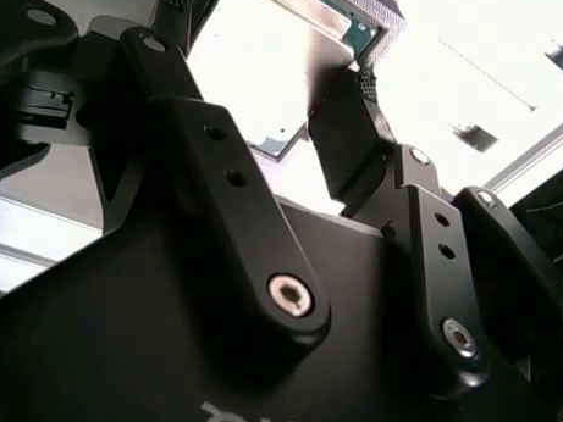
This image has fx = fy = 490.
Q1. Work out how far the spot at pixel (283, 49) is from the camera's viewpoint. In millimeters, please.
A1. 151 mm, roughly.

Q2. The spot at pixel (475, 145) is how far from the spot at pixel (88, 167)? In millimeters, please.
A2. Roughly 156 mm.

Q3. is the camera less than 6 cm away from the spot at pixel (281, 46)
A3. no

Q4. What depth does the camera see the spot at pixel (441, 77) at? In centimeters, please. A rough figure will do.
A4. Close to 17 cm.

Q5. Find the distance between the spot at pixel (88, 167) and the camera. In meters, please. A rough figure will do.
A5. 0.20 m.

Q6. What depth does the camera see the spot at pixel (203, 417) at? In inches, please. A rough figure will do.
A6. Roughly 2 in from the viewpoint.

